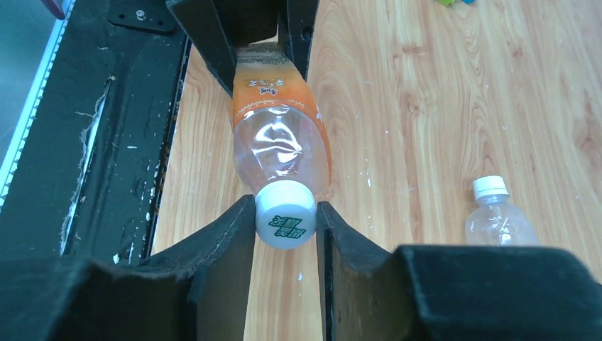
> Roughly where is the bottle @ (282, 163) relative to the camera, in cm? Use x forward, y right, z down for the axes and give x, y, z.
(15.6, -0.8, -0.3)
